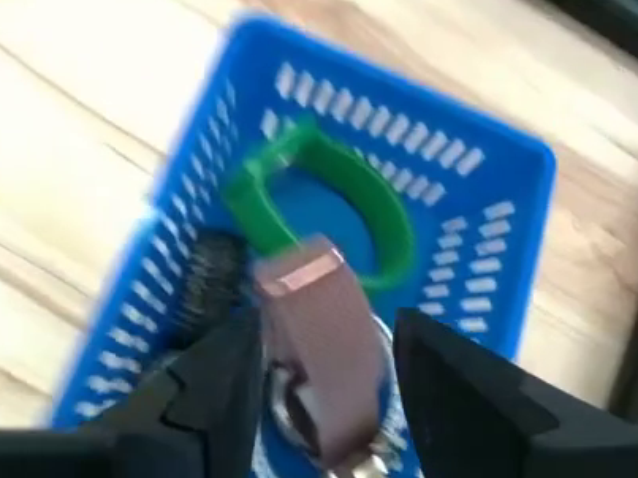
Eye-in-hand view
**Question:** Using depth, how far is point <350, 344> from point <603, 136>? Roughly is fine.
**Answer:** 190mm.

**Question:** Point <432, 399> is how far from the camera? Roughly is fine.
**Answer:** 86mm.

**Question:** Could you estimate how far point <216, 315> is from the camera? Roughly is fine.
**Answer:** 171mm.

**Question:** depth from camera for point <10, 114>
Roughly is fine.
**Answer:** 191mm.

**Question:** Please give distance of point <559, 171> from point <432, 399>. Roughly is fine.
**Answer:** 192mm.

